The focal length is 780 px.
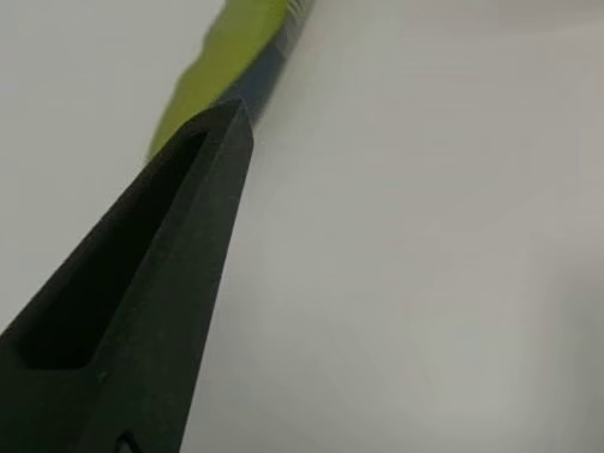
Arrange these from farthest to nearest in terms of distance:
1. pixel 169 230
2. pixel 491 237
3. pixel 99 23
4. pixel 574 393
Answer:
pixel 99 23 > pixel 491 237 > pixel 574 393 > pixel 169 230

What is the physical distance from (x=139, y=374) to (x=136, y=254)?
0.056 feet

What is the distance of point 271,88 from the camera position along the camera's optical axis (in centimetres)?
26.7

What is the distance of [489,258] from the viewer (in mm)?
220

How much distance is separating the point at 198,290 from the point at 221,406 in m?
0.13

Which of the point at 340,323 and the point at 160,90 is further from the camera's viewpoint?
the point at 160,90

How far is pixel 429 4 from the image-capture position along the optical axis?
285mm

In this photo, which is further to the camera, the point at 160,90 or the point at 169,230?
the point at 160,90

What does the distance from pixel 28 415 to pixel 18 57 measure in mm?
301

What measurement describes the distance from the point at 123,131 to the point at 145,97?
0.053ft

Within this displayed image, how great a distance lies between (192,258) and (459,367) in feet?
0.41

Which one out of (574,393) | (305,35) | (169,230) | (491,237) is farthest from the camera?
(305,35)

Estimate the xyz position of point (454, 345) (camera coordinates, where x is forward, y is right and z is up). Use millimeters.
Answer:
(211, 42, -33)

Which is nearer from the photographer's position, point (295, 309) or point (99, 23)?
point (295, 309)

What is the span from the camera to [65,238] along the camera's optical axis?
0.936 ft

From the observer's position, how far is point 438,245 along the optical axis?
0.23m

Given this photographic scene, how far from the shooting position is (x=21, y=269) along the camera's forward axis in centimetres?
28.5

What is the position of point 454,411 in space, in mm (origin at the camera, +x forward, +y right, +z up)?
(202, 40, -48)

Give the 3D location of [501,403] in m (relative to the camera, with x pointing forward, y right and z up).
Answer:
(0.198, 0.051, -0.046)

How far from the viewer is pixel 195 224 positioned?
102mm

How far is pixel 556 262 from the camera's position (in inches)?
8.34

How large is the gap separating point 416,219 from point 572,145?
0.176 feet

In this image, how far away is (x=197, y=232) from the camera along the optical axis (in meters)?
0.10
